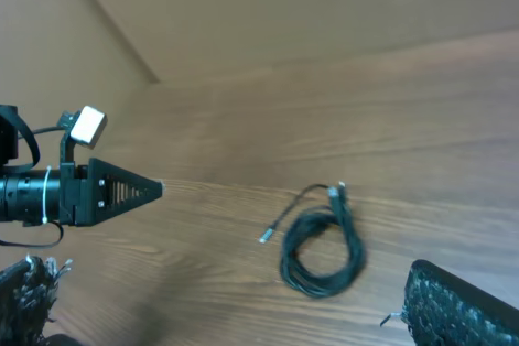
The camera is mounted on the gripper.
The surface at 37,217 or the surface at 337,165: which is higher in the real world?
surface at 37,217
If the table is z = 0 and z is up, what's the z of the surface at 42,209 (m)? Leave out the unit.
0.318
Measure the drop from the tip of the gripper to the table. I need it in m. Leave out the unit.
0.406
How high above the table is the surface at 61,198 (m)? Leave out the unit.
0.322
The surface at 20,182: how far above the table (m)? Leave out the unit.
0.346
